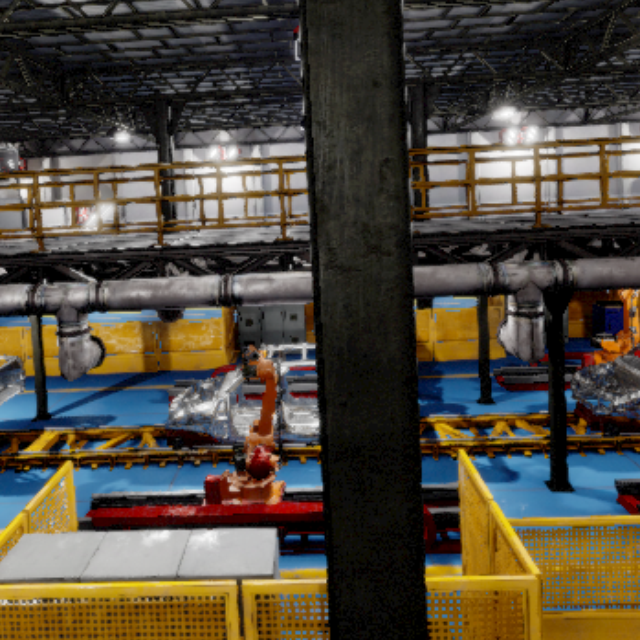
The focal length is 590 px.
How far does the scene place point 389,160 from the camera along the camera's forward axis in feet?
8.11

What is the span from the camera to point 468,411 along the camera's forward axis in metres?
13.6

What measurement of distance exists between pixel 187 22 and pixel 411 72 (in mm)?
12875

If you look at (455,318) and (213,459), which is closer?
(213,459)

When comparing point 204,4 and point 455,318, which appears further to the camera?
point 455,318

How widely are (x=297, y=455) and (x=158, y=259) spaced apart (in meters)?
4.61

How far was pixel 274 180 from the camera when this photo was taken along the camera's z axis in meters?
32.1

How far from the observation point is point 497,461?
11208mm

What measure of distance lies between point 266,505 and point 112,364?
10.3 metres

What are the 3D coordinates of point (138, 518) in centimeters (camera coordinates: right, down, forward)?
(-253, 266, 839)

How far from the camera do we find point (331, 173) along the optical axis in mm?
2477

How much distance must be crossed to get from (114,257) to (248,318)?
9294mm

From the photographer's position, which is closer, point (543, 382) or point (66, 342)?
point (66, 342)

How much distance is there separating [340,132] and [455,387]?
1332 cm

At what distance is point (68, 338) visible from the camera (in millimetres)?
8911

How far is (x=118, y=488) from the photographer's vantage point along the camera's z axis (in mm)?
10488

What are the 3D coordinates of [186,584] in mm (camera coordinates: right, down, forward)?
(-939, 1773, 4279)

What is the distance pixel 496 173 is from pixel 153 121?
2148 cm

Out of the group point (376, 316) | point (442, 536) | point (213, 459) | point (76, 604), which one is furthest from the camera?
point (213, 459)

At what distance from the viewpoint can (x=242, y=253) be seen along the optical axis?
30.3ft

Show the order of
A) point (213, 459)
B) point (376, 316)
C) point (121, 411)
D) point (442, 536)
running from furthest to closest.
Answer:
point (121, 411) > point (213, 459) > point (442, 536) > point (376, 316)

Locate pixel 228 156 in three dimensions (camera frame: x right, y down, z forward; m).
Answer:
(-5.14, -9.10, 31.28)

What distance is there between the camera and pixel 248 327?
729 inches
